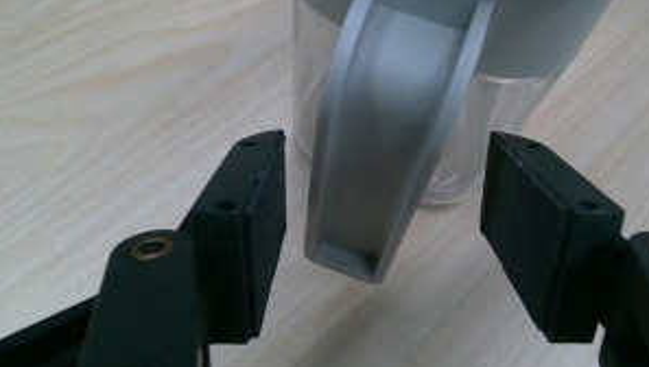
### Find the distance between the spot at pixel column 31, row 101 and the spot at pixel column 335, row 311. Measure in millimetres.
132

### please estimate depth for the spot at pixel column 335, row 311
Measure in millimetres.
145

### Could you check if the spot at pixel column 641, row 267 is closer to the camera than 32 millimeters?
No.

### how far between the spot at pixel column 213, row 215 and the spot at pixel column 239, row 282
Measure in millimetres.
13

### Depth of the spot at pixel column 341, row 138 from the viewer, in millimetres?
82

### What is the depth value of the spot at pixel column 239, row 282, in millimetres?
80

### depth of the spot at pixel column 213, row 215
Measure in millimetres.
77

